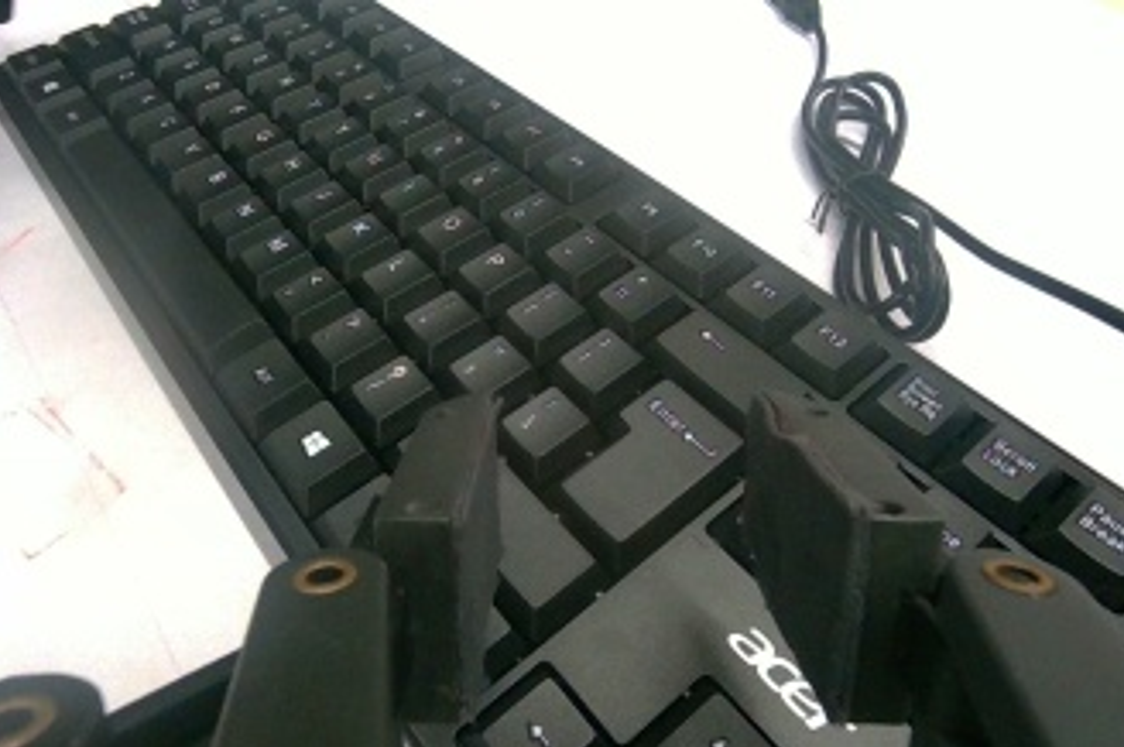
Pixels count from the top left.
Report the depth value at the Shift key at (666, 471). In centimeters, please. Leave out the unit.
14.1
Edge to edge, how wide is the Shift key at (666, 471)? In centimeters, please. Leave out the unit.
2.0
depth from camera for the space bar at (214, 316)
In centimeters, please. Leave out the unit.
17.5
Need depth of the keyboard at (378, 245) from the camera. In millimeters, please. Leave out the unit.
185
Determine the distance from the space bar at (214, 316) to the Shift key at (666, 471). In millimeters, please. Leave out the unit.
112
